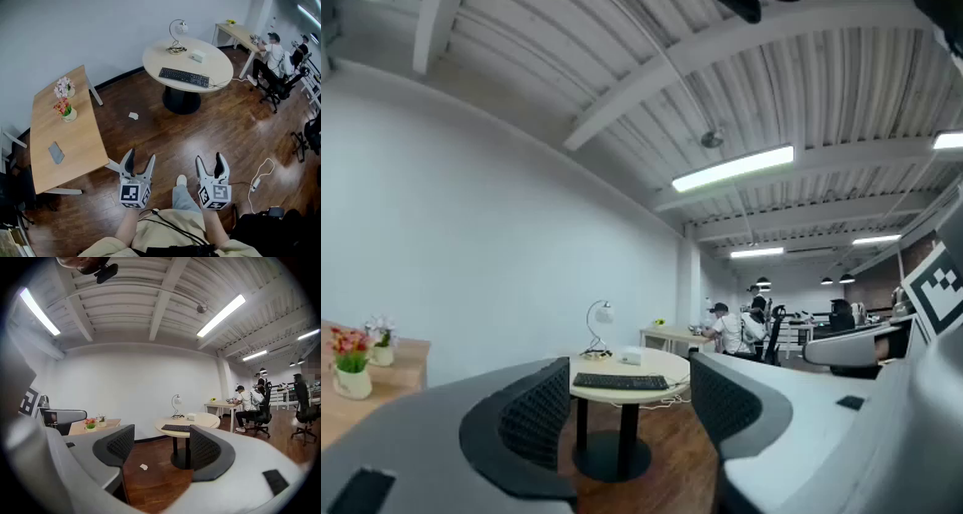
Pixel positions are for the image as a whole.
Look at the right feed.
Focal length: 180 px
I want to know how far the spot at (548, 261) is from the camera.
Estimated at 1.65 m.
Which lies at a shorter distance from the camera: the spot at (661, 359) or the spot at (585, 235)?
The spot at (661, 359) sits closer.
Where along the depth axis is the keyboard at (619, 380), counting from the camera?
Estimated at 0.75 m.
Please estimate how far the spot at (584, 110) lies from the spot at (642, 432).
My estimate is 3.28 m.
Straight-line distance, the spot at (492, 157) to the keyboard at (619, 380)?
1.93 m or so.
